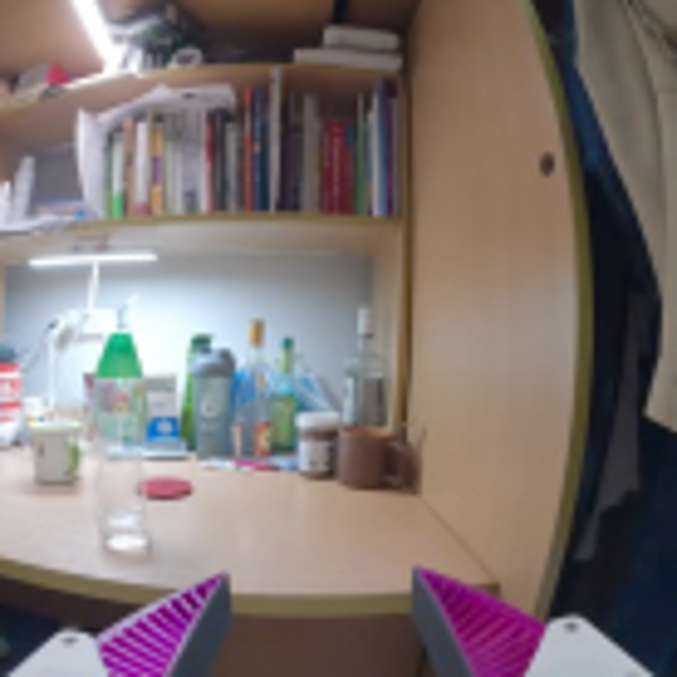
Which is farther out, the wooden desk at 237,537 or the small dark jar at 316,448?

small dark jar

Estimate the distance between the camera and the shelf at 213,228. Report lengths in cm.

75.9

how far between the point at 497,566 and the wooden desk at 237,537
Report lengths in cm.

29.3

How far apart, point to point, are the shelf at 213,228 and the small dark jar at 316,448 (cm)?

44.4

